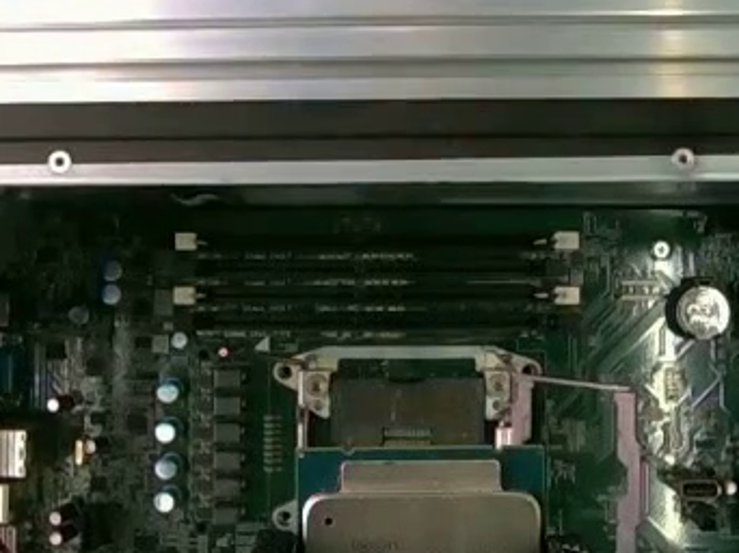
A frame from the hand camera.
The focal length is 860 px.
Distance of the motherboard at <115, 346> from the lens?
Maybe 337 mm.
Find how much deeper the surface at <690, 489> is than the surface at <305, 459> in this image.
The surface at <690, 489> sits 171 mm further back.
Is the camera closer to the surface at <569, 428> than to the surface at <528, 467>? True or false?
false
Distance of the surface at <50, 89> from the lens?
Depth: 360 mm.
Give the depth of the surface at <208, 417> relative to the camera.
About 334 mm.
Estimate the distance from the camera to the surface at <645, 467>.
I'd estimate 332 mm.
